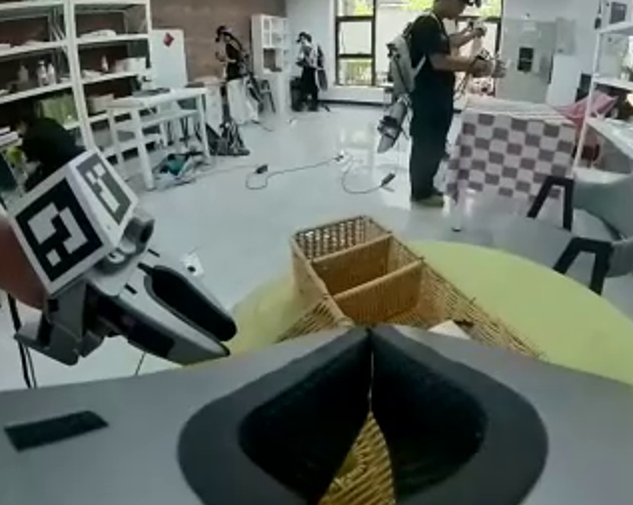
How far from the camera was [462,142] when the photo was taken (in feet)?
4.669

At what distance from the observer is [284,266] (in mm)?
1700

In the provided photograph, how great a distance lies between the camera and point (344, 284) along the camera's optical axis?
403 mm

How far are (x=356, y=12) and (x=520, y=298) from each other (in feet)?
18.077

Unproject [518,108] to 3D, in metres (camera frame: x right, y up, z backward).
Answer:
(1.220, 0.836, -1.424)

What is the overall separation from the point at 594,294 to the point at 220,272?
1629 mm

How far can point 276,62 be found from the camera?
4.979 m

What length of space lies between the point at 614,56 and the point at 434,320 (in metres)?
6.177

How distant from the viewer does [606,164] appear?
2.277 m

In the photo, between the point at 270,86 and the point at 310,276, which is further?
the point at 270,86

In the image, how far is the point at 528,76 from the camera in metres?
3.511

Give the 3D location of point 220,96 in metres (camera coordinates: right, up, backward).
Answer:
(-1.576, 2.323, -4.273)

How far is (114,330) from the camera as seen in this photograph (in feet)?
0.739

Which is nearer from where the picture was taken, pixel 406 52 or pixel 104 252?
pixel 104 252

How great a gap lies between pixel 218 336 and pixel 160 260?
90 mm

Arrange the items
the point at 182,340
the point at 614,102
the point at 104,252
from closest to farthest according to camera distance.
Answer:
1. the point at 104,252
2. the point at 182,340
3. the point at 614,102

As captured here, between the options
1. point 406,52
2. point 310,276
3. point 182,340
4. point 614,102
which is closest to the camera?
point 182,340

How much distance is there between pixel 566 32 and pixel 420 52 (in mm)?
4129

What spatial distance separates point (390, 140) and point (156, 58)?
3.271 meters

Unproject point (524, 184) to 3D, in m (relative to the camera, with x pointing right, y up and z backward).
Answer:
(1.123, 0.327, -1.368)

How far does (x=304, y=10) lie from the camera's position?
4.440 metres

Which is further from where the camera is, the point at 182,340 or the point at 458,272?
the point at 458,272

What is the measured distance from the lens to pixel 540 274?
0.415 metres
